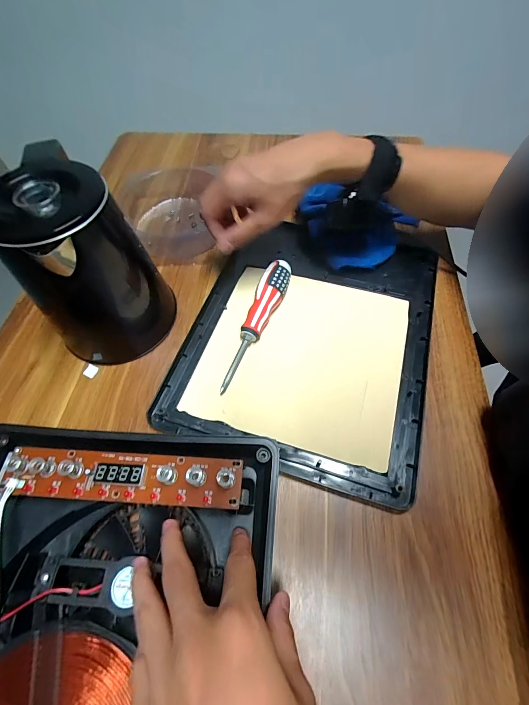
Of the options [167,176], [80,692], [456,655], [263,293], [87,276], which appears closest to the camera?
[80,692]

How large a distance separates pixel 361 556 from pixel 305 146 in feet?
1.277

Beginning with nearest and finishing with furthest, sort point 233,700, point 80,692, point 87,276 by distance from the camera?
1. point 233,700
2. point 80,692
3. point 87,276

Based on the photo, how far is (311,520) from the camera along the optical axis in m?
0.308

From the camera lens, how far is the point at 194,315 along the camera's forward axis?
427 mm

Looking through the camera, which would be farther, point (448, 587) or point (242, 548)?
point (448, 587)

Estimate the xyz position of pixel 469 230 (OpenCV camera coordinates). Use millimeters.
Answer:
(263, -156, 419)

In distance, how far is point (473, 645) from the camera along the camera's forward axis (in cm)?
25.8

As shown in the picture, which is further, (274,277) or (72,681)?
(274,277)

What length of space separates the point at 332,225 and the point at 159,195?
0.349 meters

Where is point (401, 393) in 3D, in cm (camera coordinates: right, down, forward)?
(15.1, 4.6, 36.2)

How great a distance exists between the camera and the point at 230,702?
0.142m

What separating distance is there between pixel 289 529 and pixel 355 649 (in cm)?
9.6

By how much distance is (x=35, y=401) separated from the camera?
38.0 cm

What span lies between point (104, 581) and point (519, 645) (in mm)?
327

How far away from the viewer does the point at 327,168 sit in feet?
1.072

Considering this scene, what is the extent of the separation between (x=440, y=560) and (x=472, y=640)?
0.181 feet

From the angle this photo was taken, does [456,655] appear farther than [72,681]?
Yes

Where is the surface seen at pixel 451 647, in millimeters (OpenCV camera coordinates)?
(147, 232, 257)

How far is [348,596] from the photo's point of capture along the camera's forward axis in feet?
0.904

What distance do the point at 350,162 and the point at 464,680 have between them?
17.79 inches

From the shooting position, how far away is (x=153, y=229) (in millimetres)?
521

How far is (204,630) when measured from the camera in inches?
6.70
